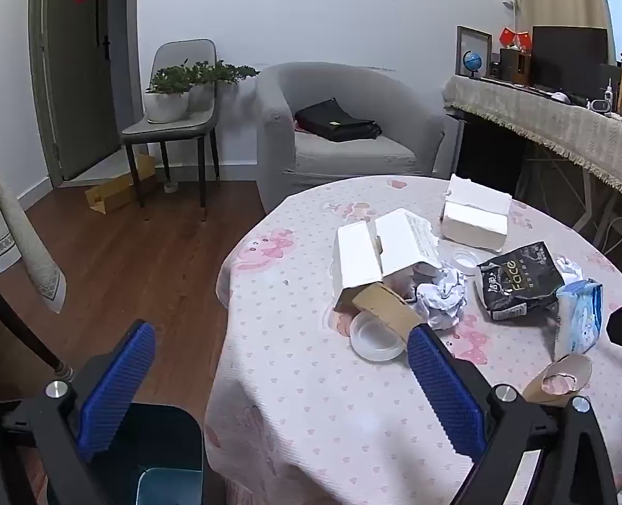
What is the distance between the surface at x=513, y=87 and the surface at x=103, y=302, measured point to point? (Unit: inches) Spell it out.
seventy inches
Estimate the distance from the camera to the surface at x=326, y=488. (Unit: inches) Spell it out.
five inches
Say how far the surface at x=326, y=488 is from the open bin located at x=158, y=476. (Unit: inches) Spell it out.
twenty-three inches
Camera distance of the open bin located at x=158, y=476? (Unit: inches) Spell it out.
nineteen inches
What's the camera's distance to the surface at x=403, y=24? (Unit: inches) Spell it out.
fifty-two inches
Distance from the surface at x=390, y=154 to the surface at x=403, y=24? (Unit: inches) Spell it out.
thirty-four inches
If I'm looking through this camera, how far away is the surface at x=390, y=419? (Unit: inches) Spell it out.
six inches
